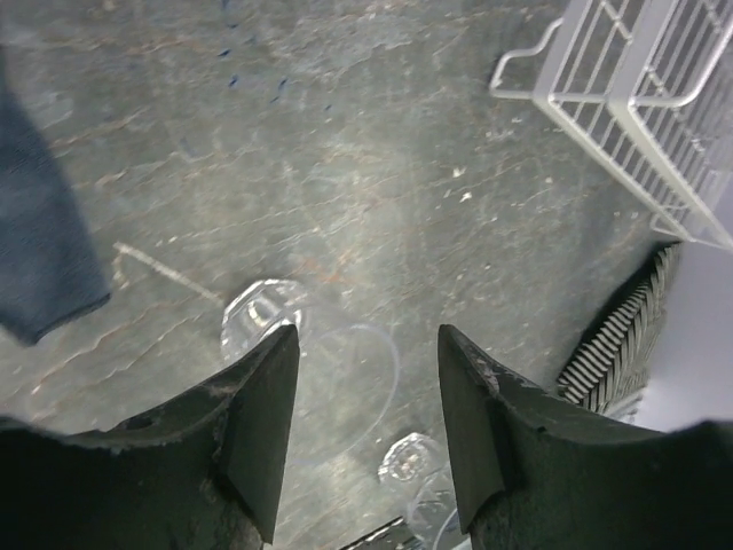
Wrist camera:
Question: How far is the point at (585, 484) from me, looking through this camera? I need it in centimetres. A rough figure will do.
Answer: 5 centimetres, roughly.

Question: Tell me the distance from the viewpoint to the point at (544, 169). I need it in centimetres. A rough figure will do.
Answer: It's roughly 42 centimetres from the lens.

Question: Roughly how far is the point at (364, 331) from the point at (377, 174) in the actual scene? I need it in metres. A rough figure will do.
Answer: My estimate is 0.12 metres.

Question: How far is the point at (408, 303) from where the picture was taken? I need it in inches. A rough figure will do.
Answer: 15 inches.

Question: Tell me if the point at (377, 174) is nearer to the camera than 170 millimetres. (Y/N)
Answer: N

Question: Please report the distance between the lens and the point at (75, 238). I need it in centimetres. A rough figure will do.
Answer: The point at (75, 238) sits about 21 centimetres away.

